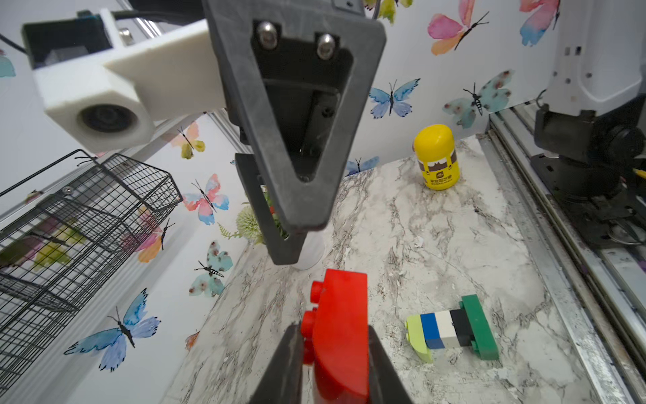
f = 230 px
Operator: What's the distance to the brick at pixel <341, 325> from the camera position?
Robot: It's roughly 3.3 in from the lens.
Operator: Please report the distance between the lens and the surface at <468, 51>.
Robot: It's about 20.8 in away.
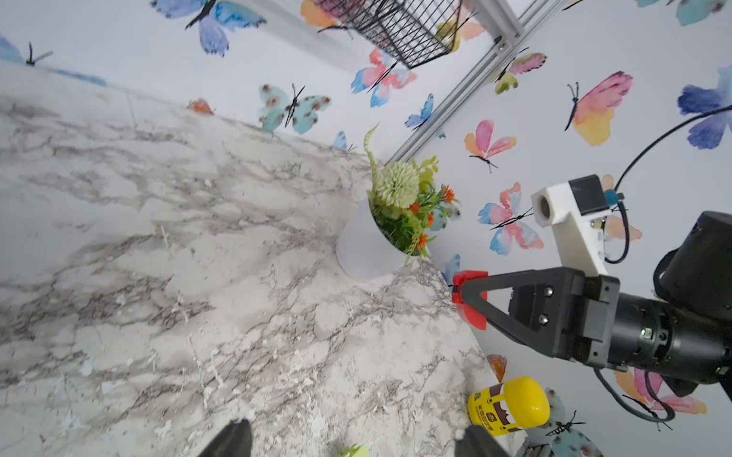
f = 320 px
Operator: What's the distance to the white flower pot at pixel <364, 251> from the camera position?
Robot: It's roughly 19.9 in from the lens.
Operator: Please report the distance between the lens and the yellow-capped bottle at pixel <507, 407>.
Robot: It's about 20.5 in away.
